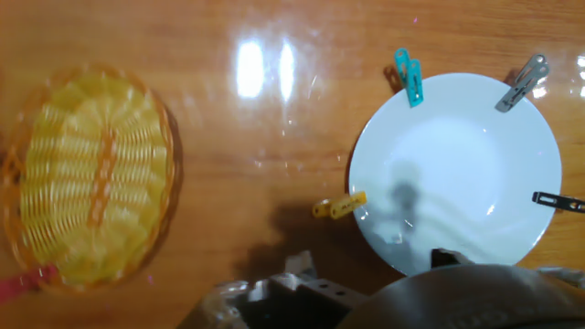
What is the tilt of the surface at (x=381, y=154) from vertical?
about 55 deg

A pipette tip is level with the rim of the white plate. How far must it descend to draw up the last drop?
about 3.0 centimeters

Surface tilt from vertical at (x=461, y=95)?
about 54 deg

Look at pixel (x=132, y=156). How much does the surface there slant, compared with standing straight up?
about 85 deg

